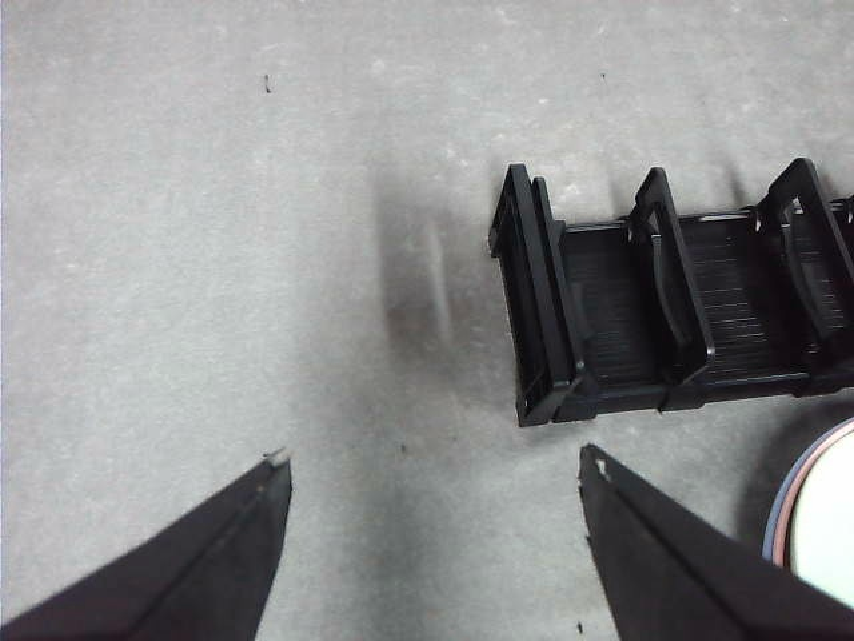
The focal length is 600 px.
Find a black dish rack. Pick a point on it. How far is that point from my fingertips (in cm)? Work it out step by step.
Where the fingertips would meet: pixel (442, 466), depth ~ 12.3 cm
Black dish rack: pixel (654, 307), depth ~ 35.4 cm
Forward = object depth - fingertip depth = 35.4 - 12.3 = 23.1 cm
Right of the fingertips ~ 12.5 cm
Down from the fingertips ~ -3.8 cm
Distance = sqrt(forward**2 + right**2 + down**2) = sqrt(23.1**2 + 12.5**2 + (-3.8)**2) = 26.5 cm
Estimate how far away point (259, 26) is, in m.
0.442
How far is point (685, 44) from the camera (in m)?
0.452
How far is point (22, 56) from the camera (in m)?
0.422
